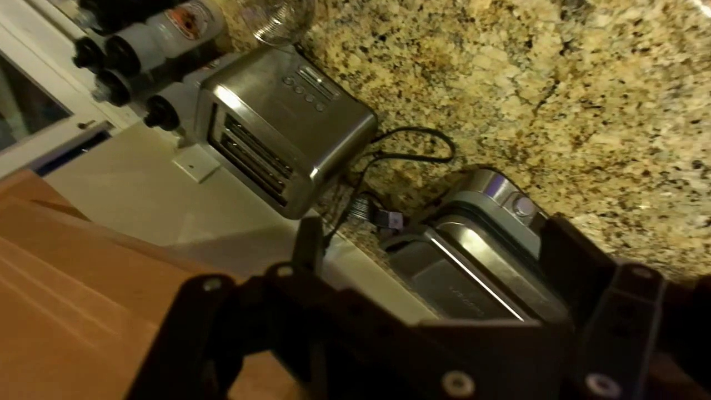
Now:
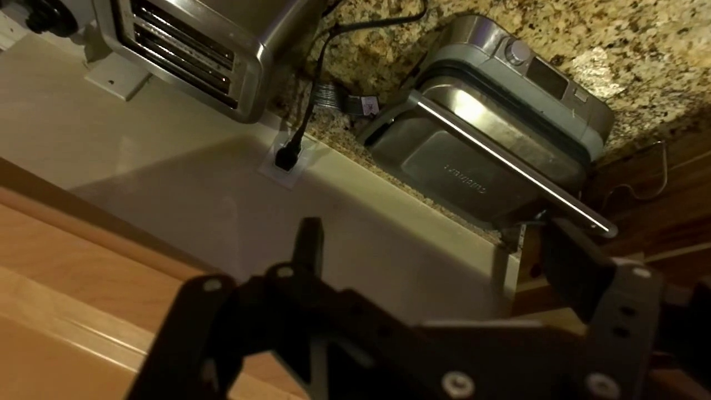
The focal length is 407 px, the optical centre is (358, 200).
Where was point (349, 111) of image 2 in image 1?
[376, 223]
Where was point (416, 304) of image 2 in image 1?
out of view
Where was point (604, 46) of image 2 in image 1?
[598, 214]
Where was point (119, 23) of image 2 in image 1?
[211, 129]
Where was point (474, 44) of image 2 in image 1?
[487, 194]
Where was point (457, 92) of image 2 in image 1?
[467, 231]
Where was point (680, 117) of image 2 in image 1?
hidden
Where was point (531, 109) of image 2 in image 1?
[530, 254]
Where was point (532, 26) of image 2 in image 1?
[539, 187]
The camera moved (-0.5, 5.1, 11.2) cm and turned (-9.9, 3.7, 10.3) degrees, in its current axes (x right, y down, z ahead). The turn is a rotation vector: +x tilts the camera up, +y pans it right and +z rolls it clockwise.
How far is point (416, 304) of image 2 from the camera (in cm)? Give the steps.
Match in image 1: out of view, so can't triangulate
Depth ≈ 72.2 cm
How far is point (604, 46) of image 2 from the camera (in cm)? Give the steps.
Match in image 1: (598, 214)
Lens distortion: small
With the camera's turn undone = (598, 214) rotated by (9.9, -3.7, -10.3) degrees = (560, 104)
Disparity in y = 104 − 46 = 58 px
Pixels from centre = 104 − 200 = -96 px
Depth = (focal length × move down − pixels from centre × move ahead) / disparity = (407 × 5.1 − (-96) × 11.2) / 58 = (2075.7 − (-1075.2)) / 58 = 3150.9 / 58 = 54.3 cm
